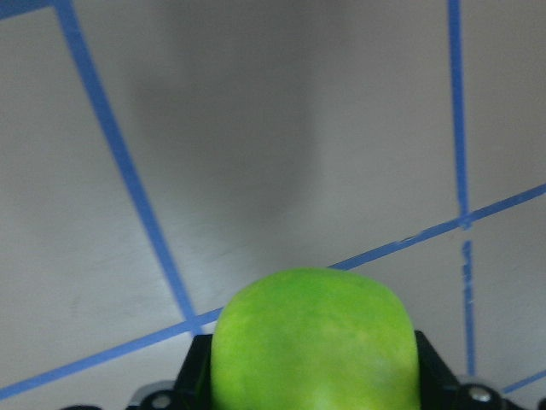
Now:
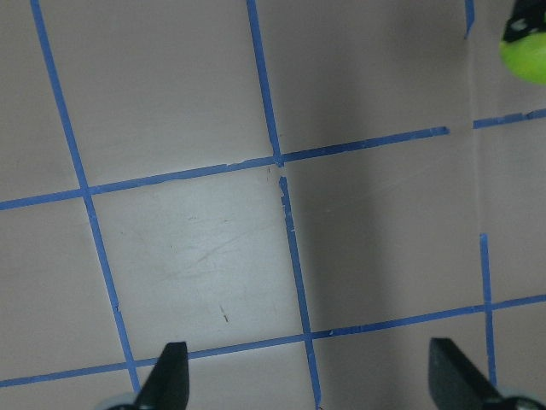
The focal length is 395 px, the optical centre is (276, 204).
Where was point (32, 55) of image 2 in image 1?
out of view
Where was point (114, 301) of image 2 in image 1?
out of view
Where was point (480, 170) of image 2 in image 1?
out of view
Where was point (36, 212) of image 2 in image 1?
out of view
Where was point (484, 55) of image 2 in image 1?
out of view
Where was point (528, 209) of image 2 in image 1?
out of view
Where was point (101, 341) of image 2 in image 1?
out of view
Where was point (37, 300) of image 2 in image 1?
out of view
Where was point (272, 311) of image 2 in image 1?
out of view
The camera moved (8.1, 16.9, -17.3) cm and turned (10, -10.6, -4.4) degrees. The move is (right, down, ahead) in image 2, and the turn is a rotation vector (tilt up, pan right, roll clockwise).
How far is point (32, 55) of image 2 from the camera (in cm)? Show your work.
Same point in image 1: out of view, so can't triangulate
Depth ~ 44.9 cm
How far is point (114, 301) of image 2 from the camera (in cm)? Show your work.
Same point in image 1: out of view, so can't triangulate
Depth ~ 51.2 cm
